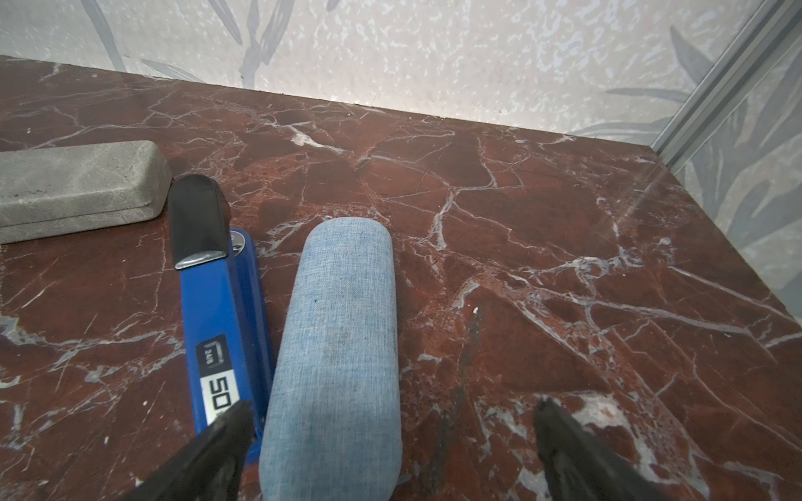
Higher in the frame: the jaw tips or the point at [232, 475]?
The jaw tips
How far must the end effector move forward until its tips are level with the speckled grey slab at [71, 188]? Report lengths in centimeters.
Approximately 13.7 cm
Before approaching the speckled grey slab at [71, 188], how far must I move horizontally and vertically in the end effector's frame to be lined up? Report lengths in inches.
Left 8.8 in, then up 1.4 in
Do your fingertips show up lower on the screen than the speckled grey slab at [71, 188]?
Yes
